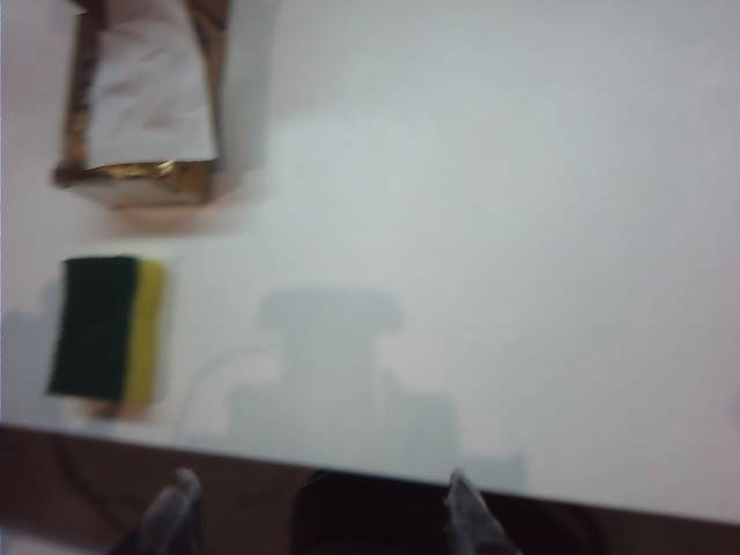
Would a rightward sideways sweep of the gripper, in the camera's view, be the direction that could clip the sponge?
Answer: no
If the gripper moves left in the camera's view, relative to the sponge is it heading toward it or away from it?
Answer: toward it
